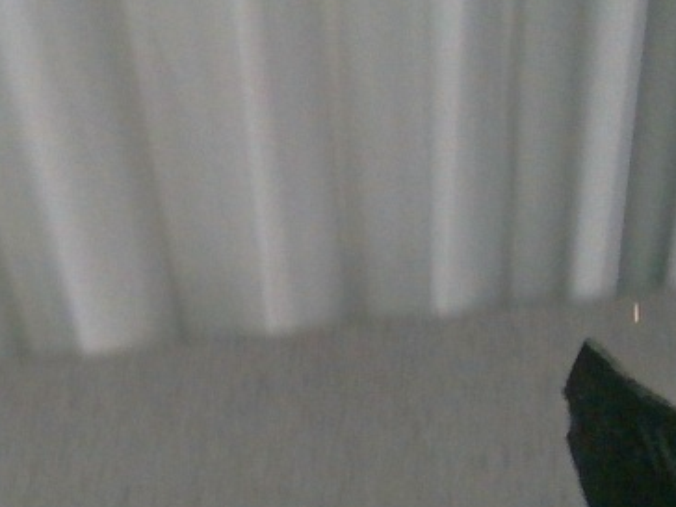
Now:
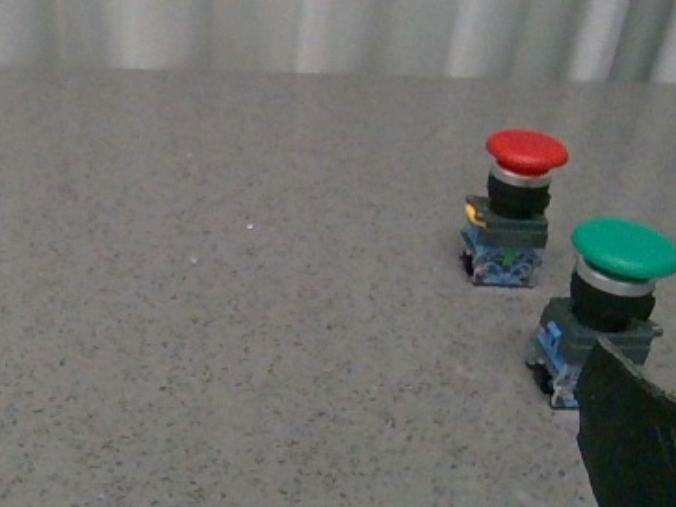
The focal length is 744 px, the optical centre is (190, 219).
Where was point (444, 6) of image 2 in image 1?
[418, 239]
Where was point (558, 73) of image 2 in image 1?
[560, 282]
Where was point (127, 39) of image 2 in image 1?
[86, 320]
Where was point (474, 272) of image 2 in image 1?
out of view
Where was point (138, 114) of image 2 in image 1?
[95, 437]
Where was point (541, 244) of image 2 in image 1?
out of view
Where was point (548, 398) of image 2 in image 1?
out of view
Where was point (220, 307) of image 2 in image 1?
out of view
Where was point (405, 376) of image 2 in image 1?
out of view
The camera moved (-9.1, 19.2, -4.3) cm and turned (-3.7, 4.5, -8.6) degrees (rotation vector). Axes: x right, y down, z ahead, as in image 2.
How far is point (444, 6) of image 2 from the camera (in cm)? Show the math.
Same point in image 1: (418, 239)
Lens distortion: small
Without the rotation = (418, 239) rotated by (3.7, -4.5, 8.6) degrees = (354, 220)
Parallax in y = 220 - 6 = 214 px
Pixels from centre = 220 - 219 = 1 px
Depth = (focal length × move down - pixels from centre × move ahead) / parallax = (744 × 19.2 - 1 × (-4.3)) / 214 = (14284.8 - (-4.3)) / 214 = 14289.1 / 214 = 66.8 cm
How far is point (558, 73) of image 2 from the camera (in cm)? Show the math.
Same point in image 1: (560, 282)
Lens distortion: small
Without the rotation = (560, 282) rotated by (3.7, -4.5, 8.6) degrees = (479, 281)
Parallax in y = 281 - 73 = 208 px
Pixels from centre = 281 - 219 = 62 px
Depth = (focal length × move down - pixels from centre × move ahead) / parallax = (744 × 19.2 - 62 × (-4.3)) / 208 = (14284.8 - (-266.6)) / 208 = 14551.4 / 208 = 70.0 cm
